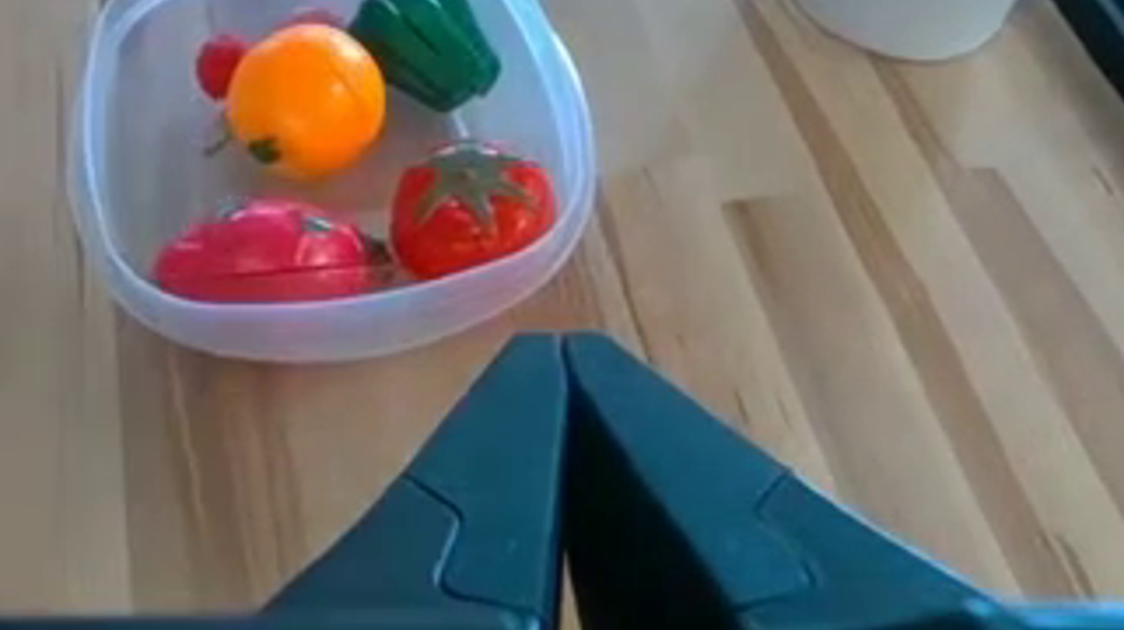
quick one: does the small red tomato near (477, 204) move right or left to get to the orange-yellow fruit near (306, 106)? Answer: Left.
Compared with 0.035 metres, is the orange-yellow fruit near (306, 106) wider? Answer: Yes.
Is a gripper opening of 0.1 metres too small to fit around the small red tomato near (477, 204)? Answer: No.
The orange-yellow fruit near (306, 106) remains still. In the picture, must the small red tomato near (477, 204) travel down or up to get to it? Answer: Up.
